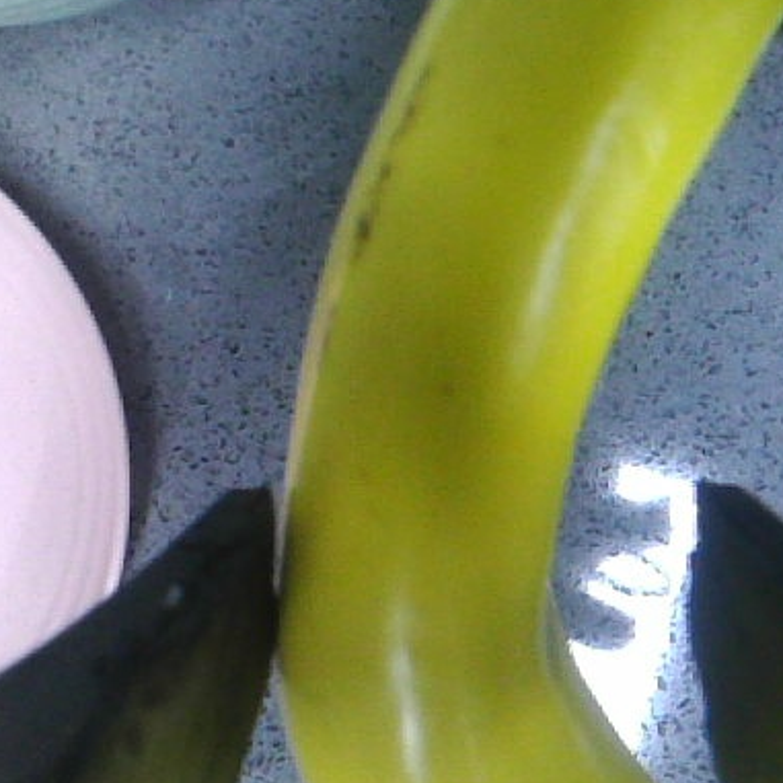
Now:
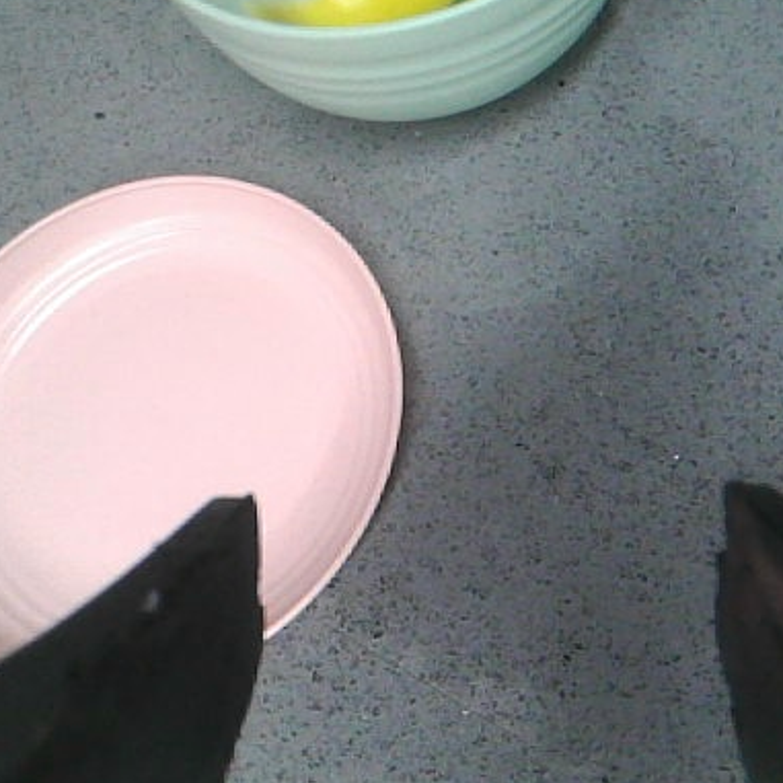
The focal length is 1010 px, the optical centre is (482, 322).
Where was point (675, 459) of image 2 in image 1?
hidden
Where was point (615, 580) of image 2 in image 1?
hidden
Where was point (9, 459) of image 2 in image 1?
out of view
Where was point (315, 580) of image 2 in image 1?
hidden
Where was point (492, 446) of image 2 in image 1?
[276, 437]
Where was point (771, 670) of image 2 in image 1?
on the gripper
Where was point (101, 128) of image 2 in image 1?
out of view
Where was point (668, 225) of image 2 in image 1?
hidden
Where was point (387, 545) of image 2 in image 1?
hidden
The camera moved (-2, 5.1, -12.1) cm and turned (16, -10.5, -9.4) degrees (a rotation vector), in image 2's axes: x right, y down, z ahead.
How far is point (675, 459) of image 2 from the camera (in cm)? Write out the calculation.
Same point in image 1: hidden, so can't triangulate
Depth ≈ 36.1 cm
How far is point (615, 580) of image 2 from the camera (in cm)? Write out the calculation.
Same point in image 1: hidden, so can't triangulate
Depth ≈ 34.8 cm
